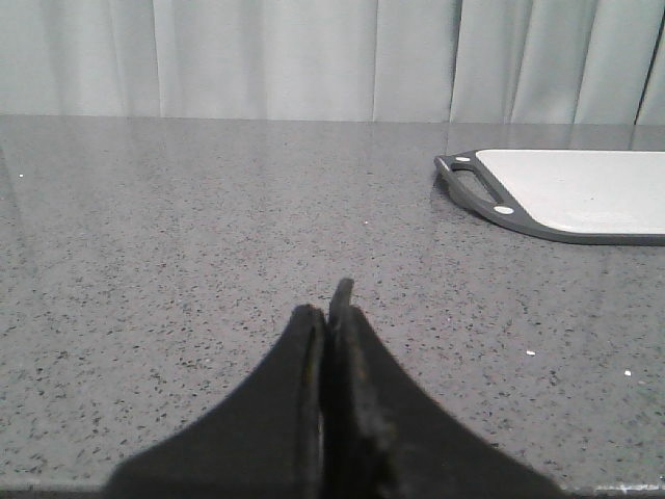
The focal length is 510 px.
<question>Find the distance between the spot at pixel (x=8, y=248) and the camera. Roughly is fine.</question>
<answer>About 14 inches from the camera.</answer>
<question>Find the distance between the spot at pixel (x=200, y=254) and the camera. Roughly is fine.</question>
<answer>About 14 inches from the camera.</answer>
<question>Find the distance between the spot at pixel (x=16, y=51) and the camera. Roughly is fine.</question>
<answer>About 29 inches from the camera.</answer>
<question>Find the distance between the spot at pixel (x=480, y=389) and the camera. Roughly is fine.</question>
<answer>About 9 inches from the camera.</answer>
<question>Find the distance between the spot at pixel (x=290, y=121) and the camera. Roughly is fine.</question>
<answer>About 30 inches from the camera.</answer>
